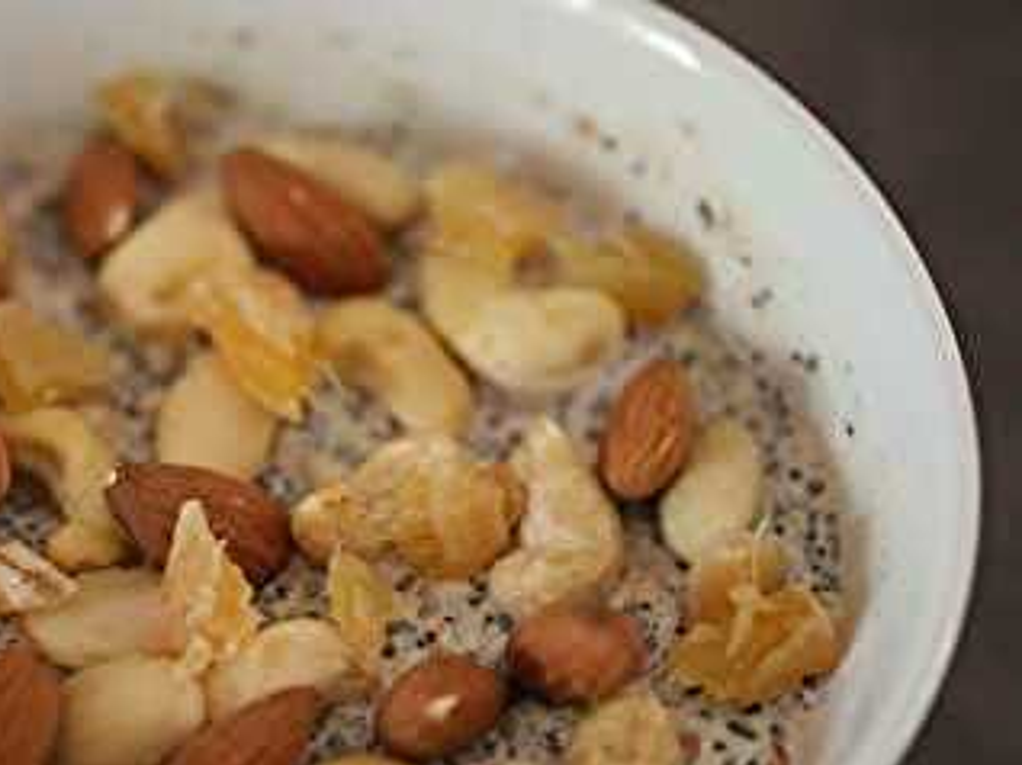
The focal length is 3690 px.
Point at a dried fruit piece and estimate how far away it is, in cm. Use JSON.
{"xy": [416, 509], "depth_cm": 40.0}
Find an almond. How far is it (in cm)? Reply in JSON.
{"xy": [223, 512], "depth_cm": 40.1}
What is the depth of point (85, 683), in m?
0.39
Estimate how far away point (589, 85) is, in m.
0.44
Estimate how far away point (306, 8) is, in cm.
44.8
